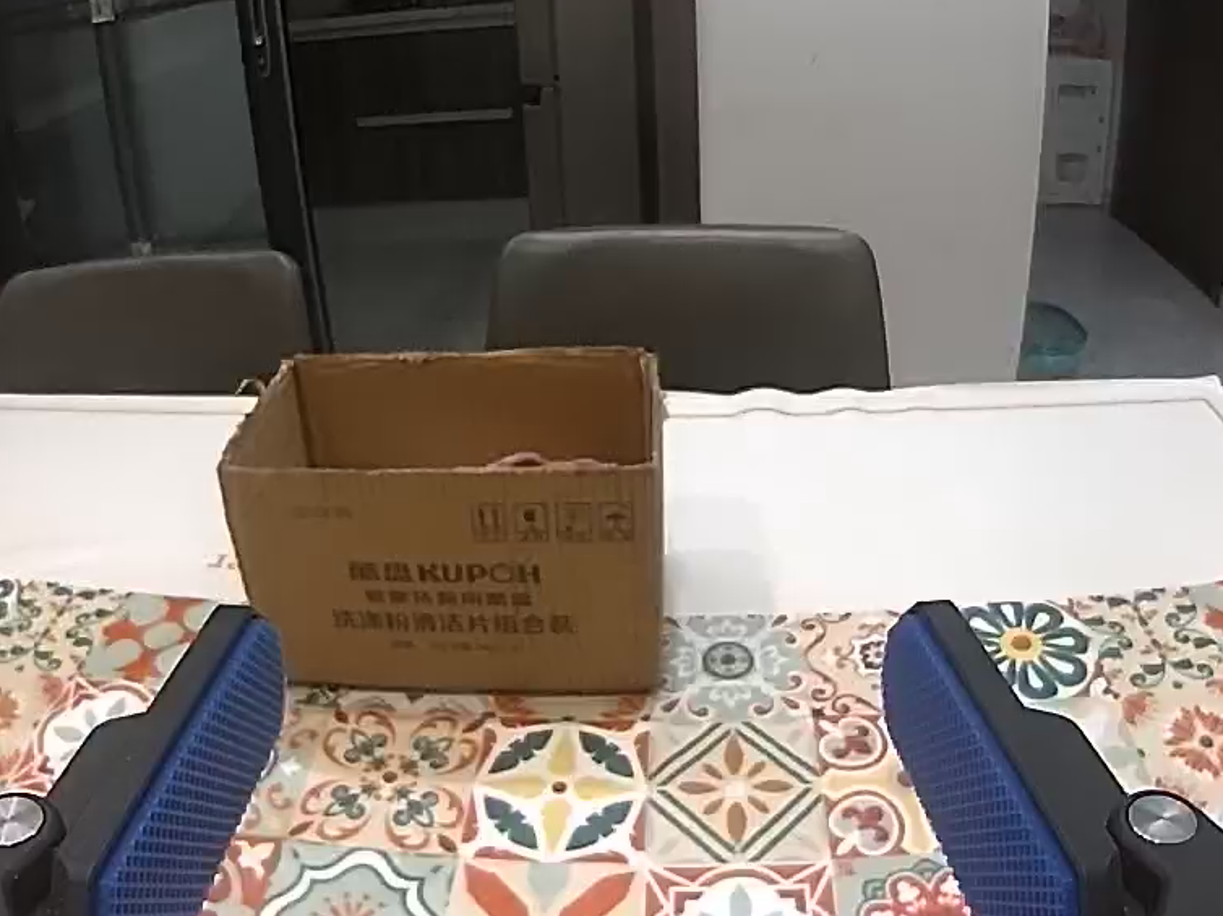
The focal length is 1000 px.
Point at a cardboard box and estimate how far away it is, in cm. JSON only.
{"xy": [399, 560], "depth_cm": 50.8}
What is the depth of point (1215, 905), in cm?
6.2
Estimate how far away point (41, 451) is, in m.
0.832
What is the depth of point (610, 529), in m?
0.493
